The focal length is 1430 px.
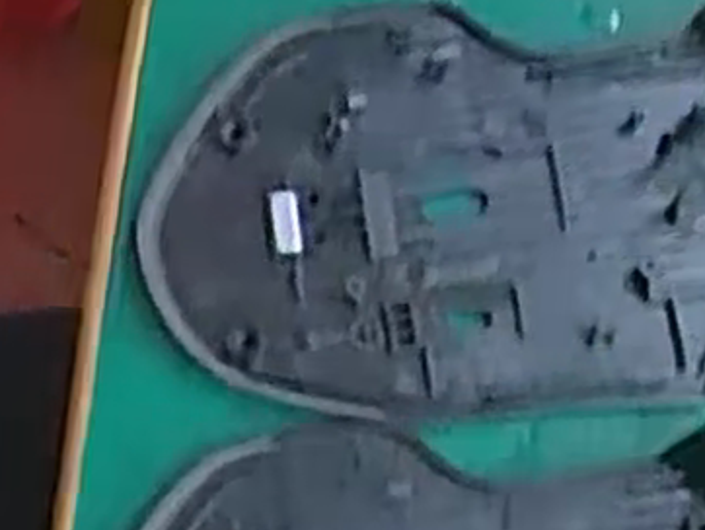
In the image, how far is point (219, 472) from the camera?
9.34 inches

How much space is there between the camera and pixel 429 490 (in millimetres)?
239

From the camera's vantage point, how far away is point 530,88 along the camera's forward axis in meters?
0.26

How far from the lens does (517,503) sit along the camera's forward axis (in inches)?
9.42

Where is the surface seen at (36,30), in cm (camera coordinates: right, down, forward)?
(-18.5, -13.7, 83.7)

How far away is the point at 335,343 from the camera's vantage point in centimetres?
24.5

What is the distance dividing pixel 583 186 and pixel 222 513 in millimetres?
85

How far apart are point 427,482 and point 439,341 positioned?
24 mm

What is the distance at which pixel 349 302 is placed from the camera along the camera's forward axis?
0.25 m

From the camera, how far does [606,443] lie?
24.3 cm

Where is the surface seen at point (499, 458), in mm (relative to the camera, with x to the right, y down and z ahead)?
(25, 33, 241)

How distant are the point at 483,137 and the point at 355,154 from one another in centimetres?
2.3

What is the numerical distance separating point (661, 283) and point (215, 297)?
7.6 centimetres

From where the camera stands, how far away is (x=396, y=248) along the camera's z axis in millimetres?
251

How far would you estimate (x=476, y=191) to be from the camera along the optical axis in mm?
255

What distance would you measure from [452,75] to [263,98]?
0.112ft

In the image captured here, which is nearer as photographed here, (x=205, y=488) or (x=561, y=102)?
(x=205, y=488)

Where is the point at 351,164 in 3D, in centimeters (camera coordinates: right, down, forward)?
(0.0, -1.8, 25.5)

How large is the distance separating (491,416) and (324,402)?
28mm
